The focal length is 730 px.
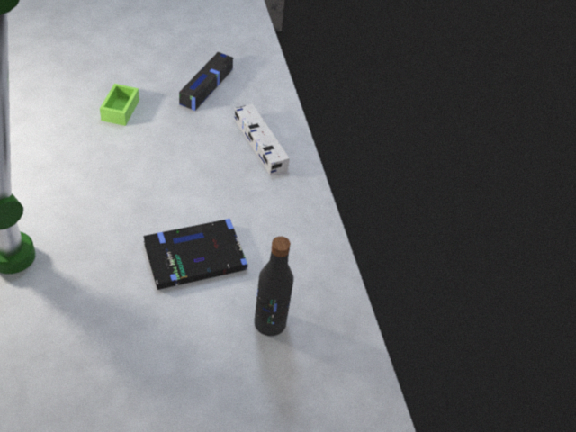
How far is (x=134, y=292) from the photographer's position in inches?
53.80

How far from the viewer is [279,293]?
1233mm

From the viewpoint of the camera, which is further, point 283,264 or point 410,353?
point 410,353

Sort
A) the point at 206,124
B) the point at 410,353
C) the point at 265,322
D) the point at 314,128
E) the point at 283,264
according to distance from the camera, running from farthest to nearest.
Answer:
the point at 314,128, the point at 410,353, the point at 206,124, the point at 265,322, the point at 283,264

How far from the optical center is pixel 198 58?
6.069ft

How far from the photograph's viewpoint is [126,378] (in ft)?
4.10

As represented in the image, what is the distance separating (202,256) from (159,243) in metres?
0.09

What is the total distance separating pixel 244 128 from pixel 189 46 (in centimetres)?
35.4

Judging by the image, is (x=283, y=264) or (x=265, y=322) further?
(x=265, y=322)

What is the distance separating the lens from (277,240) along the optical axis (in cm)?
118.1

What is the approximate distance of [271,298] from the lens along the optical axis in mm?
1243

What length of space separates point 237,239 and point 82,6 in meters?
0.90

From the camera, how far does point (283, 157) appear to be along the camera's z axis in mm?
1588

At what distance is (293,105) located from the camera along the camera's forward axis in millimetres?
1766

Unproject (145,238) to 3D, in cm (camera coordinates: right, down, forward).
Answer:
(-27.7, 4.5, 143.0)

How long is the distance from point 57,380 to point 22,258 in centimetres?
25.0

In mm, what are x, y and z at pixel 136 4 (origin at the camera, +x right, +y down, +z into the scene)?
(-408, -568, 1979)
